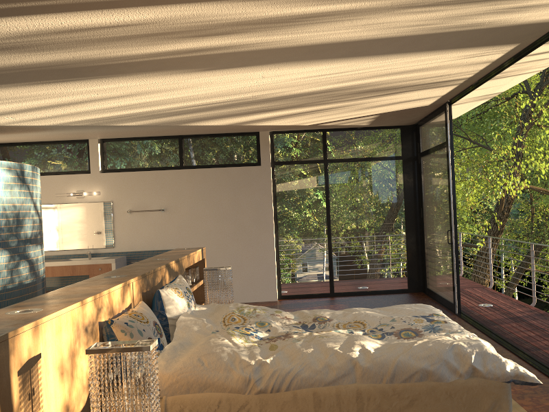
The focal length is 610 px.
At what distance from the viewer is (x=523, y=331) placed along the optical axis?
19.3 feet

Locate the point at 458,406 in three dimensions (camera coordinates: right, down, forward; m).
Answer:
(0.90, 0.98, 2.90)

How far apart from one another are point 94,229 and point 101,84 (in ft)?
19.7

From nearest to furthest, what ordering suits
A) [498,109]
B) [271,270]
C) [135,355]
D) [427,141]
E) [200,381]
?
[135,355]
[200,381]
[427,141]
[271,270]
[498,109]

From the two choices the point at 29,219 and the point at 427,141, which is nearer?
the point at 29,219

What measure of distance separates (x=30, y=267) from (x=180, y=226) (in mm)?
4737

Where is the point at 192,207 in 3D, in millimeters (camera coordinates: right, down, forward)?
(-1182, 16, 8899)

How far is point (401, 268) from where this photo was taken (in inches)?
350

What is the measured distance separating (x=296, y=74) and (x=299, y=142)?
505 centimetres

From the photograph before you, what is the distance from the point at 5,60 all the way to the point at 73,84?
1.88 ft

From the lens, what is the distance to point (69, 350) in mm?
2647

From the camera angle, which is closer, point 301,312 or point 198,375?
point 198,375

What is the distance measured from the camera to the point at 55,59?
8.82 feet

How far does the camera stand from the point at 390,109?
664 cm

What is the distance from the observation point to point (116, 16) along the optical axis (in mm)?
2318

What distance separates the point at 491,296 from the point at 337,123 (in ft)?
11.0

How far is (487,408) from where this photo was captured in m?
2.89

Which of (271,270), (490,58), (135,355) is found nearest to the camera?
(135,355)

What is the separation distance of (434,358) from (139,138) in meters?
6.85

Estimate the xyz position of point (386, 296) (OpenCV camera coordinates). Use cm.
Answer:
(162, 131, 869)

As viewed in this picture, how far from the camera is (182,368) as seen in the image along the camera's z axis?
3.02m

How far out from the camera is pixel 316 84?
4391 mm

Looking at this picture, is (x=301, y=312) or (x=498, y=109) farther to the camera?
(x=498, y=109)
